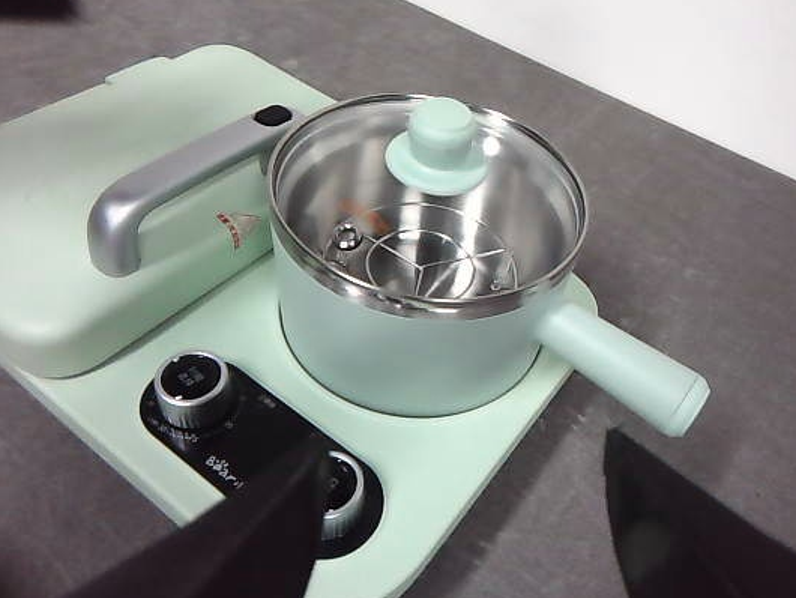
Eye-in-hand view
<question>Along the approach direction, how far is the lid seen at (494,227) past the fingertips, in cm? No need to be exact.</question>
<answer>26 cm</answer>
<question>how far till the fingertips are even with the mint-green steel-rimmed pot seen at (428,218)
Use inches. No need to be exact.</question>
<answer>11 in</answer>
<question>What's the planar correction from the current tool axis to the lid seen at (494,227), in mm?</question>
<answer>right by 16 mm; down by 32 mm</answer>
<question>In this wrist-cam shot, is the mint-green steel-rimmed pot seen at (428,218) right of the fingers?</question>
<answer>nope</answer>
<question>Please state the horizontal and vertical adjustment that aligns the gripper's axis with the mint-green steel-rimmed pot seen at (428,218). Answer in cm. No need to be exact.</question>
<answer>left by 2 cm; down by 3 cm</answer>
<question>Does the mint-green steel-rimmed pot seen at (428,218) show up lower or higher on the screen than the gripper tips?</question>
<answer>higher</answer>
